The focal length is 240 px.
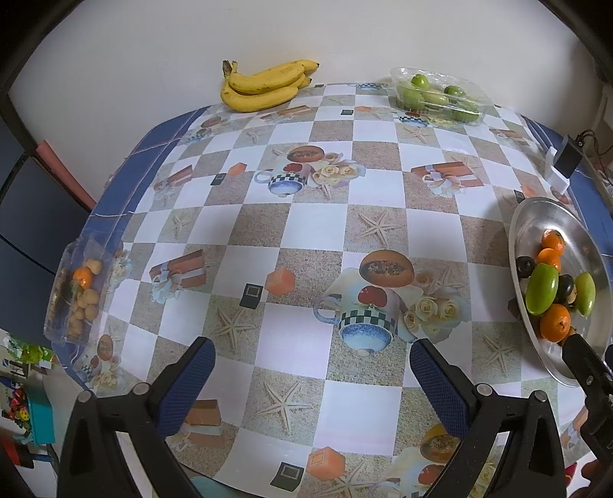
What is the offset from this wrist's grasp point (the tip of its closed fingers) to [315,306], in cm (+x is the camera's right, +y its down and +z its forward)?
(0.5, -0.1, 8.2)

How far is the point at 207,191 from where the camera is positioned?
313 millimetres

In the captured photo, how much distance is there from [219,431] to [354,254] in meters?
0.22

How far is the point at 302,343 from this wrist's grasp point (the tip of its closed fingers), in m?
0.08

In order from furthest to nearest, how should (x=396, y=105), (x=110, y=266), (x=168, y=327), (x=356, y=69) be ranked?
(x=356, y=69) > (x=396, y=105) > (x=110, y=266) > (x=168, y=327)

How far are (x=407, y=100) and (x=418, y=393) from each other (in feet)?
1.41

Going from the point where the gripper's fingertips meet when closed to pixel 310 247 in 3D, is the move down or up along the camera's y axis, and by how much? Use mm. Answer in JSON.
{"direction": "up", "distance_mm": 58}

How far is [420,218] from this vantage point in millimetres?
235

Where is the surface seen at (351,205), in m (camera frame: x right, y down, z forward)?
(0.046, -0.073, 0.256)

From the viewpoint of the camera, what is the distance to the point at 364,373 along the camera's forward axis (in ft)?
0.60

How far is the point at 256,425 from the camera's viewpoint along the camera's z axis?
0.17m

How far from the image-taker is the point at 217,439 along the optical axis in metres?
0.17

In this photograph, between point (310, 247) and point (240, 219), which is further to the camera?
point (240, 219)

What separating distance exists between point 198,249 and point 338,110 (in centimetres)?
32.9

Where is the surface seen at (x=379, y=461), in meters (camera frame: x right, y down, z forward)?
(0.058, 0.160, 0.142)

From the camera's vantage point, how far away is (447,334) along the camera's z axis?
0.18m

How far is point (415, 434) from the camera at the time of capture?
147 mm

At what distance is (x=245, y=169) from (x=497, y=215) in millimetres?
350

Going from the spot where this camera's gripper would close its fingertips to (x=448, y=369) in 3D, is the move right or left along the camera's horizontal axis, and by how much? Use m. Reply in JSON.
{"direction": "right", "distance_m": 0.055}

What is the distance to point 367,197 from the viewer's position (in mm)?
258

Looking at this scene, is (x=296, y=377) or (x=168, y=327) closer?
(x=296, y=377)

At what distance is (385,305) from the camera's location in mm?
202

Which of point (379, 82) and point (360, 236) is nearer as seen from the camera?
point (360, 236)

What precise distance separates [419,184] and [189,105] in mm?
646

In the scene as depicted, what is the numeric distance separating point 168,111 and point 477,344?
0.87 m

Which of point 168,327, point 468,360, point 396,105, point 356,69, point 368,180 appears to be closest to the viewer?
point 468,360

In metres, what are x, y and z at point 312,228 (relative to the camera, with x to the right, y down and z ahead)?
(0.003, -0.045, 0.252)
